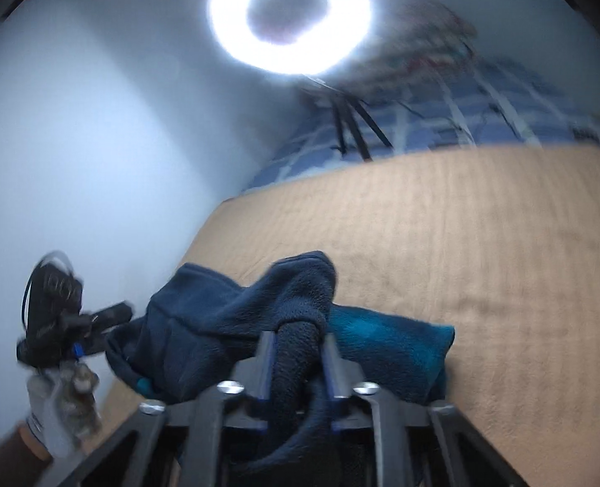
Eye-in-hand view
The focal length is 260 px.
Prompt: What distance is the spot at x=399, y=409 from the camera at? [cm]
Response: approx. 6cm

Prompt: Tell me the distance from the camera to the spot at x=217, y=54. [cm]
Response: approx. 63cm

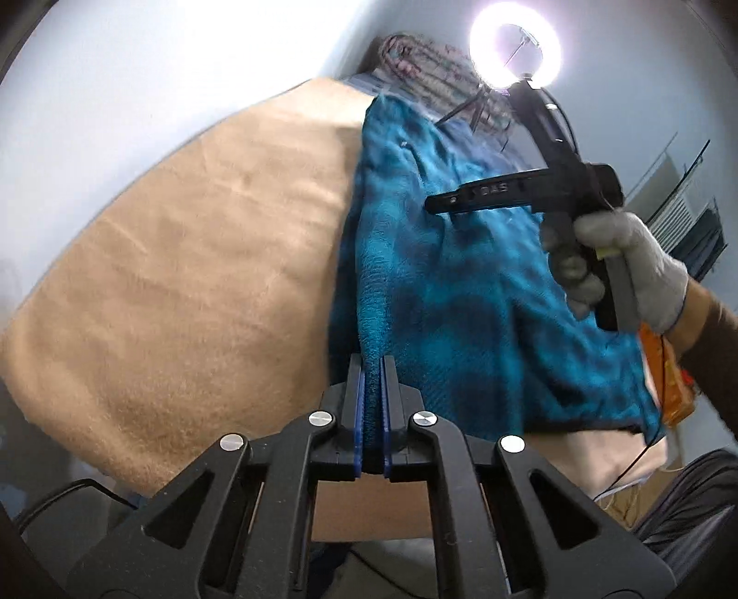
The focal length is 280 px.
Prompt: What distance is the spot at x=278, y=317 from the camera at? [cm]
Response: approx. 15cm

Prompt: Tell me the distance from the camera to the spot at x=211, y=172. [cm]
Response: approx. 20cm

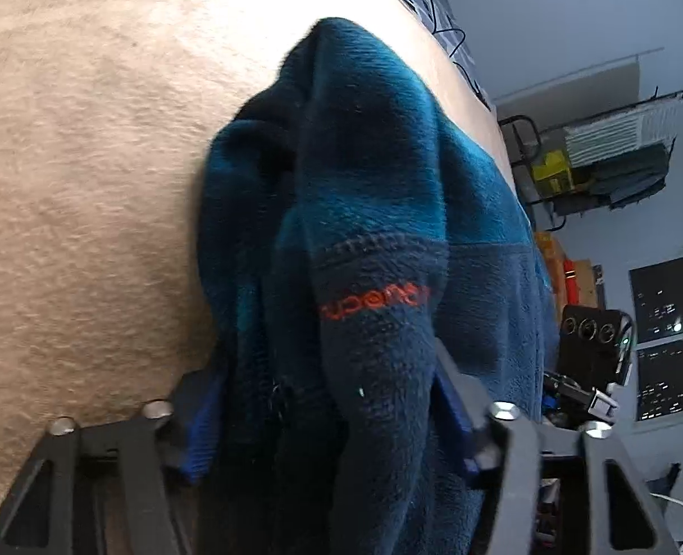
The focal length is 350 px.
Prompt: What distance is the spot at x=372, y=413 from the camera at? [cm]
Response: approx. 7cm

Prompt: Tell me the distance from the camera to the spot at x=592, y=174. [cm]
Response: approx. 218cm

